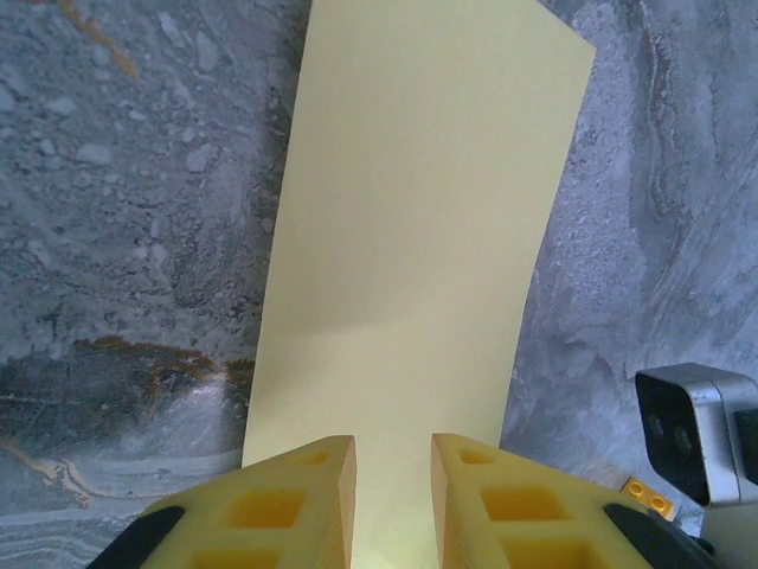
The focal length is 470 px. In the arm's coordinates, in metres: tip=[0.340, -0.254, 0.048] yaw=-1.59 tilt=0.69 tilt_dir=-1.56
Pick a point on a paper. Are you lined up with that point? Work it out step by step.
Paper: at (438, 106)
Where the gripper would land, going straight down: (313, 389)
Gap right in the picture ≈ 0.038 m
Gap up in the picture ≈ 0.063 m
Picture right, in the arm's axes = (cos(yaw), sin(yaw)) = (cos(-1.59), sin(-1.59)) = (-0.019, -1.000)
Picture up, in the arm's axes = (-sin(yaw), cos(yaw)) = (1.000, -0.019)
Move = gap right × picture right + gap up × picture up = 0.038 × (-0.019, -1.000) + 0.063 × (1.000, -0.019) = (0.062, -0.039) m
New position = tip + move = (0.340, -0.254) + (0.062, -0.039) = (0.402, -0.293) m
Distance to move = √(0.062² + (-0.039)²) = 0.073 m
Lined up (within 0.02 m)? 0.073 ≥ 0.02, so no
